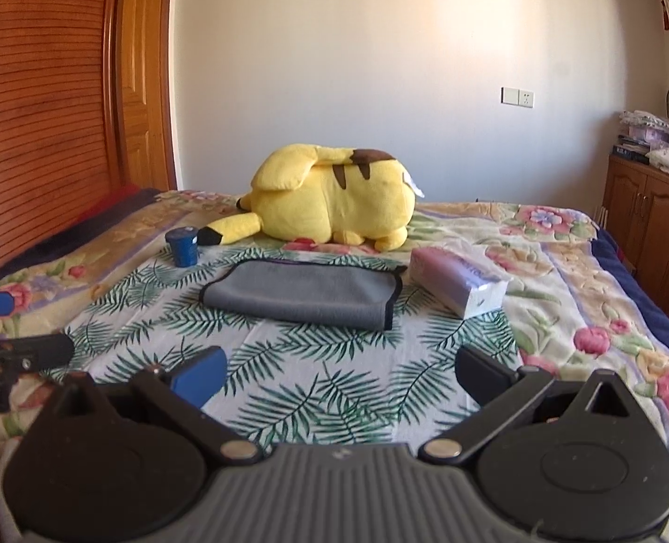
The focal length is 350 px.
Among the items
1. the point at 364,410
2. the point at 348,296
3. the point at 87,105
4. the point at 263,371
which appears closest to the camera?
the point at 364,410

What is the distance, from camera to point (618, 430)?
0.048 metres

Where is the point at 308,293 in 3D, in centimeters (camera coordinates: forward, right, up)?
(53.3, -4.0, -3.4)

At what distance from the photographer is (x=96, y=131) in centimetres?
80.2

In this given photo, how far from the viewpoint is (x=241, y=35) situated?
1.517 metres

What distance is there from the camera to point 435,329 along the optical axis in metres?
0.465

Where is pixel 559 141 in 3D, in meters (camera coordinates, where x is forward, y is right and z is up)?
(1.398, 1.136, 0.658)

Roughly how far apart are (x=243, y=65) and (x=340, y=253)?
4.846 ft

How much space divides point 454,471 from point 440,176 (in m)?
1.762

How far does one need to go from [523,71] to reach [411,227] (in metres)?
1.211

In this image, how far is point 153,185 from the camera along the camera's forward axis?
1.759 meters

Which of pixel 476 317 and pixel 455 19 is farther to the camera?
pixel 455 19

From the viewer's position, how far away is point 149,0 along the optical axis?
1288 mm

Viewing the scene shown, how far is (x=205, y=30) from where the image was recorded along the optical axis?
60.08 inches

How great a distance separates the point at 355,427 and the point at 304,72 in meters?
1.718

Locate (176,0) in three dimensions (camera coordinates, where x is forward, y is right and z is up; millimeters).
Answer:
(1451, -978, 1641)

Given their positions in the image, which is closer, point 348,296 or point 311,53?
point 348,296

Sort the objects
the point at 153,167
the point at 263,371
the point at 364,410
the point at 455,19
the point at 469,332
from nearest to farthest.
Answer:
the point at 364,410, the point at 263,371, the point at 469,332, the point at 455,19, the point at 153,167

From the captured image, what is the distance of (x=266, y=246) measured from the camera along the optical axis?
0.763 meters

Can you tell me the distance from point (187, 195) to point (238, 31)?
45.12 inches

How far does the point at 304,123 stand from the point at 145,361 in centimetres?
157.6

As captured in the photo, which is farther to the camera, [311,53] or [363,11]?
[311,53]

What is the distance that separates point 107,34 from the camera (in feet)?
2.303
